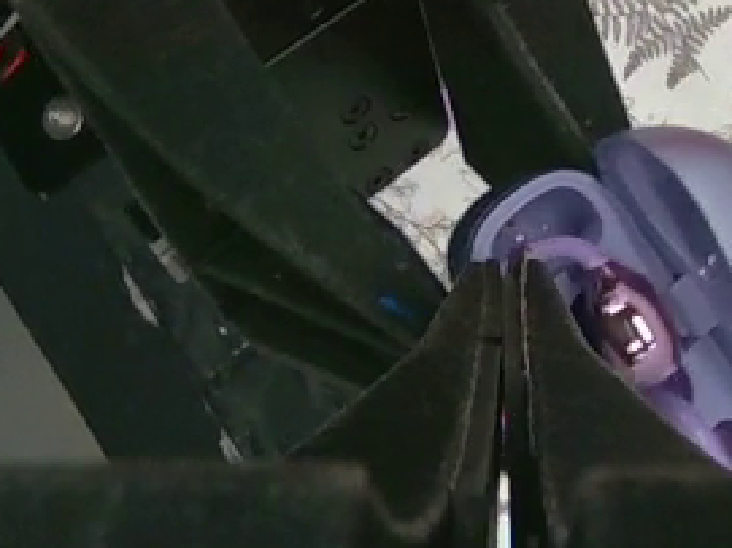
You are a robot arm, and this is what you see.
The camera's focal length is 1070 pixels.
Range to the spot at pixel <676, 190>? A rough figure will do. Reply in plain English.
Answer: The spot at pixel <676, 190> sits 14 centimeters from the camera.
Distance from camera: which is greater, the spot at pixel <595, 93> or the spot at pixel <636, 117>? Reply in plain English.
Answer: Of the spot at pixel <595, 93> and the spot at pixel <636, 117>, the one sitting further away is the spot at pixel <636, 117>.
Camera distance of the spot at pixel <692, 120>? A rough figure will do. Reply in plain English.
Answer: Measured from the camera, the spot at pixel <692, 120> is 43 centimeters away.
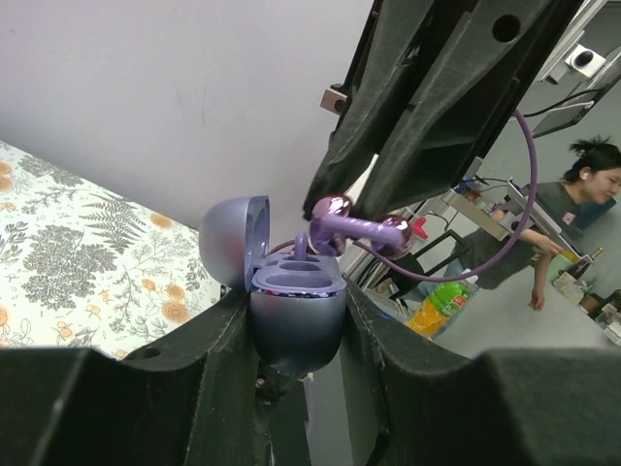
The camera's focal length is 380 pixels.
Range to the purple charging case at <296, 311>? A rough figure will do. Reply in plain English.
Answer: The purple charging case at <296, 311> sits 10 centimeters from the camera.
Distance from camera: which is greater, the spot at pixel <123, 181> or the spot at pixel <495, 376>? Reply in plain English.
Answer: Of the spot at pixel <123, 181> and the spot at pixel <495, 376>, the one sitting further away is the spot at pixel <123, 181>.
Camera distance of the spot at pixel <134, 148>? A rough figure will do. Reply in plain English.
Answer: Measured from the camera, the spot at pixel <134, 148> is 67 centimeters away.
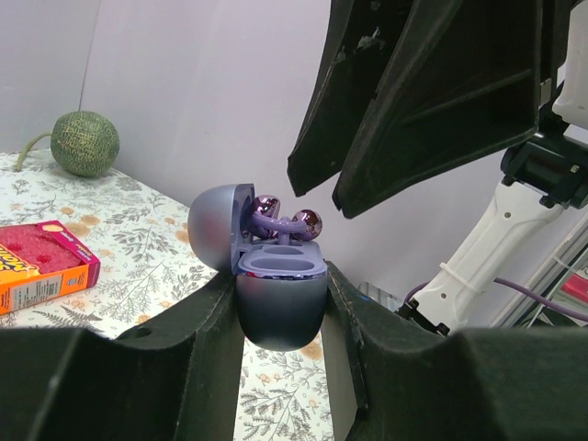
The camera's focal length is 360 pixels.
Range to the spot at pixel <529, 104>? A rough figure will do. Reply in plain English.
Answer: The spot at pixel <529, 104> sits 13 centimeters from the camera.
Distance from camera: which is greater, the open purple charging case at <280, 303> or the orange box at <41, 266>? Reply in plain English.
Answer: Of the open purple charging case at <280, 303> and the orange box at <41, 266>, the one sitting further away is the orange box.
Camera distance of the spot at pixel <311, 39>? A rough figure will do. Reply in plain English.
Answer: Measured from the camera, the spot at pixel <311, 39> is 66 centimeters away.
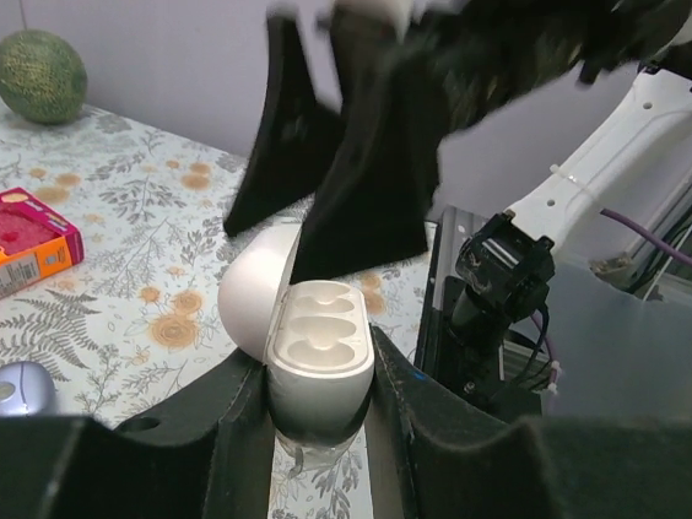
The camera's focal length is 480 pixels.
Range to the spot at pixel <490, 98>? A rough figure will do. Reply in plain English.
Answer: The spot at pixel <490, 98> sits 24 centimeters from the camera.
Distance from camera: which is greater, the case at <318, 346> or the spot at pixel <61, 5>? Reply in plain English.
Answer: Of the case at <318, 346> and the spot at pixel <61, 5>, the one sitting further away is the spot at pixel <61, 5>.
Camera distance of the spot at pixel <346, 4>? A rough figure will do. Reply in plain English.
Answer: Measured from the camera, the spot at pixel <346, 4> is 22 centimeters away.
